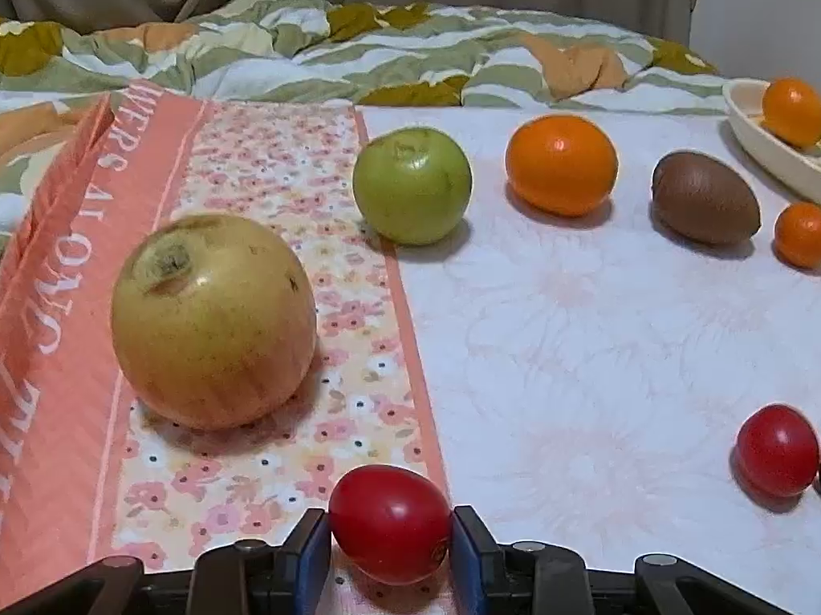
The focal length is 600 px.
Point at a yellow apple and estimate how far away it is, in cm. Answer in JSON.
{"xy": [213, 321], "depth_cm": 16.5}
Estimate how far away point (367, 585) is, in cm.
16.6
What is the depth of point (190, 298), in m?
0.163
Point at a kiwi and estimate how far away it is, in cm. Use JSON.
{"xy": [705, 198], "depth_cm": 25.5}
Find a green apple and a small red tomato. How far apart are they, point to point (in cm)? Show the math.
Green apple: pixel (412, 184), depth ≈ 23.8 cm
Small red tomato: pixel (388, 525), depth ≈ 13.9 cm
Offset across the image ≈ 11.7 cm
Depth offset = 23.8 − 13.9 = 9.9 cm
Total distance = √(offset across the image² + depth offset²) = √(11.7² + 9.9²) = 15.3 cm
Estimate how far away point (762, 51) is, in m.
0.973
